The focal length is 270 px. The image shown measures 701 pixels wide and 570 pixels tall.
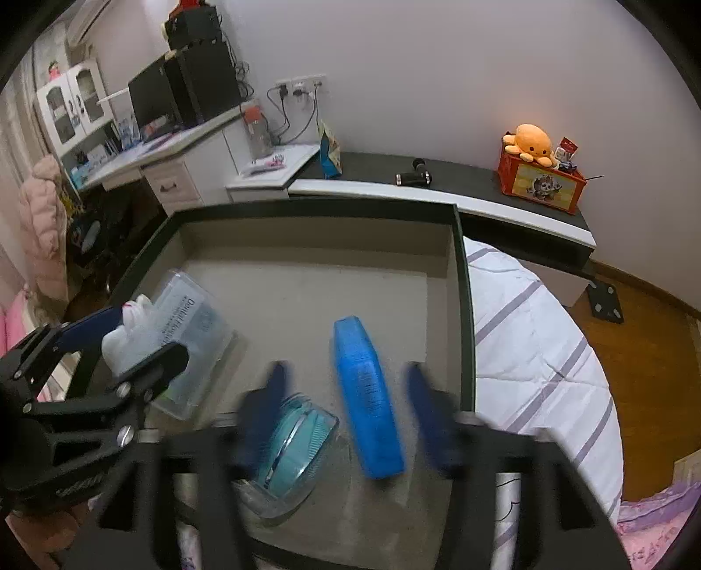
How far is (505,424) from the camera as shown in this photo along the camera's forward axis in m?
0.14

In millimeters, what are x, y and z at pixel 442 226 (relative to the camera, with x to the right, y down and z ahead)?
(77, -58, 197)

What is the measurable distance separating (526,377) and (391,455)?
0.11m

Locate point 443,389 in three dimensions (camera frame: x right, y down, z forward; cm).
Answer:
(6.2, 5.5, 15.6)

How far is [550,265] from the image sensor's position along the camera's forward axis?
2.484ft

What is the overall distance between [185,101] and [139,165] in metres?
0.33

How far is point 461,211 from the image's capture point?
0.77 m

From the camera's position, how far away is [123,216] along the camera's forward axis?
1.26 m

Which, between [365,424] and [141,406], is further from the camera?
[365,424]

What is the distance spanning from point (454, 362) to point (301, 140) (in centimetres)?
128.6

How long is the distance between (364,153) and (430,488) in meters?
1.22

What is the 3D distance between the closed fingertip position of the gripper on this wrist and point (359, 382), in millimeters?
25

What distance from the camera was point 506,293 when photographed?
0.19 meters

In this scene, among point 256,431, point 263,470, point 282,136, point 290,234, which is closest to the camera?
point 256,431

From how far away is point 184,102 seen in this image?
728 mm

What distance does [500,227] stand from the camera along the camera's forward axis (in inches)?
29.94

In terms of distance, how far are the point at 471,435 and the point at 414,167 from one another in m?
1.03

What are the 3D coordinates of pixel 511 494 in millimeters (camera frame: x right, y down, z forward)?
(100, 116, 107)

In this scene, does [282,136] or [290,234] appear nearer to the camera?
[290,234]

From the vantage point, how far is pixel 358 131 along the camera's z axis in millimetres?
1010

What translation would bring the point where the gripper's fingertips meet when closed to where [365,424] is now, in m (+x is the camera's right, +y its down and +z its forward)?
(0.010, 0.031, 0.008)

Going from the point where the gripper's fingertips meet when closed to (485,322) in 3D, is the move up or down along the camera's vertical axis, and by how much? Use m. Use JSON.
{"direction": "up", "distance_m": 0.020}

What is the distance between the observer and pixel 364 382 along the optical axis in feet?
0.49

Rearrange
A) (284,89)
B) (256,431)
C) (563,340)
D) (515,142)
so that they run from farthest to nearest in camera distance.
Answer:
(284,89) → (515,142) → (563,340) → (256,431)

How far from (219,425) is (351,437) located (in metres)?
0.09

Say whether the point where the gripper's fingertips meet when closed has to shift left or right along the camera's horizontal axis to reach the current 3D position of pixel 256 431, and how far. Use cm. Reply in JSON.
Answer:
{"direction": "left", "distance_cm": 2.9}
